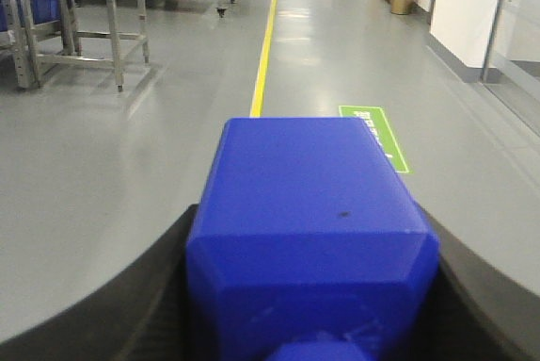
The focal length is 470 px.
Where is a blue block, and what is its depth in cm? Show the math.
Pixel: (312, 244)
Opposite edges: (187, 241), (435, 236)
Span in pixels = √((435 − 187)² + (241 − 236)²) = 248 px
Real span ≈ 4.8 cm
Distance = focal length × real span / span in pixels = 470 × 4.8 / 248 = 9.1 cm
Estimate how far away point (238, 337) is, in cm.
8.7
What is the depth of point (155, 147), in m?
2.190
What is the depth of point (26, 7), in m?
2.553
